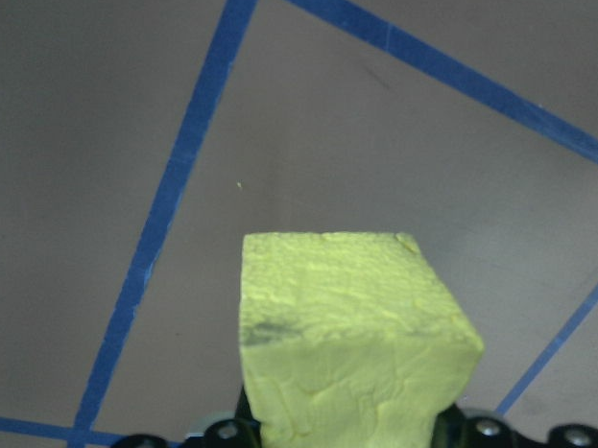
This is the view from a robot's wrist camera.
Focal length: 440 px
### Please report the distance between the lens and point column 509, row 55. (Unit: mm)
Its depth is about 185 millimetres.

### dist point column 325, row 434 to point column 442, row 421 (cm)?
Around 3.1 centimetres.

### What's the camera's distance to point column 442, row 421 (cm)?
The depth is 11.2 centimetres.

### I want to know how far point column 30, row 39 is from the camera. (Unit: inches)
The camera is 6.0 inches from point column 30, row 39.

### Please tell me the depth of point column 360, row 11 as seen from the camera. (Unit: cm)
Estimated at 16.7 centimetres.

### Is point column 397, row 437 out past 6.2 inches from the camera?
No

